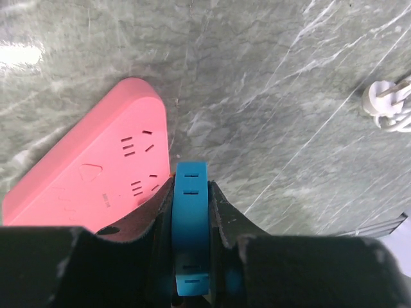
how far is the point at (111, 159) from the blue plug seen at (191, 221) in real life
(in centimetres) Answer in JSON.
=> {"estimate_cm": 9.3}
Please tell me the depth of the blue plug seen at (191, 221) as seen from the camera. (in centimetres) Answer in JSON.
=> {"estimate_cm": 8.6}
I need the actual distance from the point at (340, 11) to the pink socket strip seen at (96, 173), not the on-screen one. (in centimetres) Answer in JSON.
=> {"estimate_cm": 21.7}
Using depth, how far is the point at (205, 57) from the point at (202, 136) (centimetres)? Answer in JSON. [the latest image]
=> {"estimate_cm": 7.2}
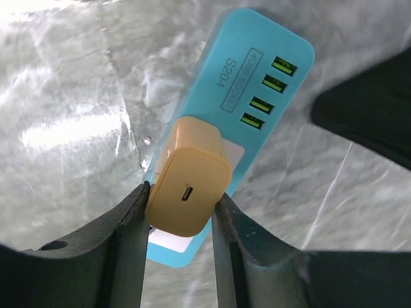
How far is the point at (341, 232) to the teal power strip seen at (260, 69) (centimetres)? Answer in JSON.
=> {"estimate_cm": 17.0}
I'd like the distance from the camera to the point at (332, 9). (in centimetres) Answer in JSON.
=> {"estimate_cm": 16.7}
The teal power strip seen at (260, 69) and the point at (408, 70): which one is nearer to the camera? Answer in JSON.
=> {"estimate": "point at (408, 70)"}
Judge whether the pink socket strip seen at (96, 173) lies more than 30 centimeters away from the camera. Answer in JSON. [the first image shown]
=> {"estimate": false}
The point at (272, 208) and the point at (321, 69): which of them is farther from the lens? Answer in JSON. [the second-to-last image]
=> {"estimate": "point at (272, 208)"}
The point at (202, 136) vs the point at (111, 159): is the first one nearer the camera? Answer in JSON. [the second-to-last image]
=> {"estimate": false}
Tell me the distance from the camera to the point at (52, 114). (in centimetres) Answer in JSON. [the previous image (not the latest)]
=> {"estimate_cm": 17.1}
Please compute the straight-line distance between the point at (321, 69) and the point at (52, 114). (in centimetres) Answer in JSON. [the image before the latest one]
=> {"estimate_cm": 22.2}
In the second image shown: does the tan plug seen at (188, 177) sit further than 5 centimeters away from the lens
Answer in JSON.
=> {"estimate": true}
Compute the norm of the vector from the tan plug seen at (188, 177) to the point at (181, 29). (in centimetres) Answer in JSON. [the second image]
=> {"estimate_cm": 9.0}
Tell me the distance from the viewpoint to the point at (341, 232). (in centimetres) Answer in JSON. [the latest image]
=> {"estimate_cm": 24.6}
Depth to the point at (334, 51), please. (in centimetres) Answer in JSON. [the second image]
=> {"estimate_cm": 17.8}
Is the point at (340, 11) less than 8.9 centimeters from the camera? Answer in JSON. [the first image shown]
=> {"estimate": false}
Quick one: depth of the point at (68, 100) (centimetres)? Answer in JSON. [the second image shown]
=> {"estimate_cm": 17.2}
